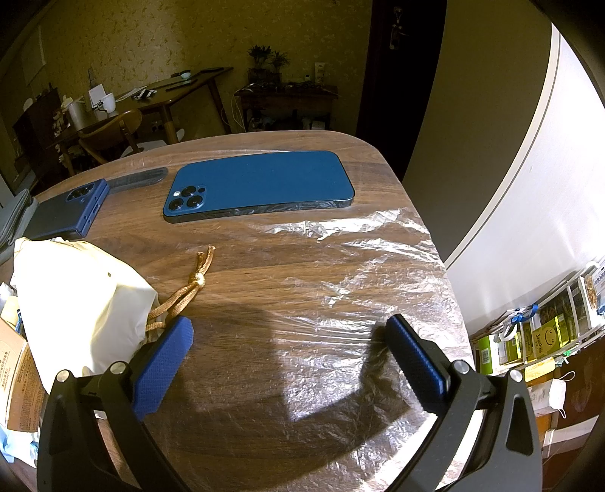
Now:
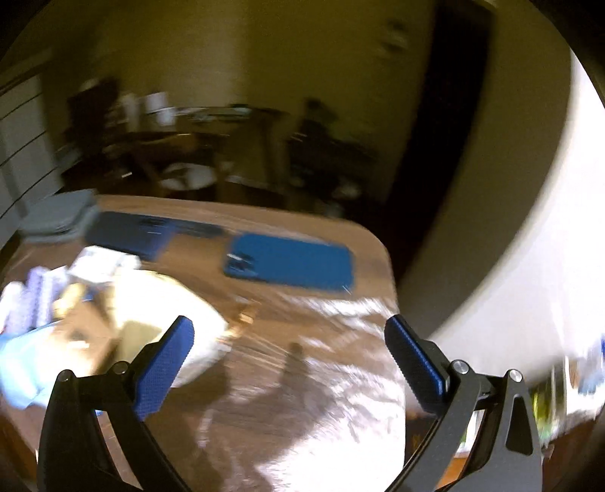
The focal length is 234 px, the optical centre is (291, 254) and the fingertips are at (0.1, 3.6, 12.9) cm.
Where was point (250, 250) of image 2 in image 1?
[197, 181]
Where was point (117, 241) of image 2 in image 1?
[49, 228]
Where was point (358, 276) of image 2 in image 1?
[359, 185]
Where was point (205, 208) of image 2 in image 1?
[146, 157]
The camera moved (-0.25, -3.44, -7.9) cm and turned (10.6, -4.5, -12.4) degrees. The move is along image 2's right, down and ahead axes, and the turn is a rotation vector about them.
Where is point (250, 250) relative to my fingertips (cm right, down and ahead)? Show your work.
Same point in image 1: (197, 181)
Lens distortion: too large to triangulate
Estimated depth ≈ 26.2 cm
Right of the camera = (x − centre x) × depth / focal length = (250 − 291) × 26.2 / 234 = -4.6 cm
Down from the camera = (y − centre y) × depth / focal length = (250 − 254) × 26.2 / 234 = -0.4 cm
From the fingertips = (right, down, depth) − fingertips = (-4.6, -0.4, 26.2) − (0.1, 3.6, 12.9) = (-4.7, -4.0, 13.3) cm
Between the fingers? no
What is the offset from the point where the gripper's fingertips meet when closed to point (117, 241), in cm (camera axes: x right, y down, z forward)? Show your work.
Same point in image 1: (49, 228)
Lens distortion: too large to triangulate
Estimated depth ≈ 24.2 cm
Right of the camera ≈ -22.7 cm
Down from the camera ≈ -1.7 cm
From the fingertips = (right, down, depth) − fingertips = (-22.7, -1.7, 24.2) − (0.1, 3.6, 12.9) = (-22.8, -5.3, 11.3) cm
Between the fingers? no
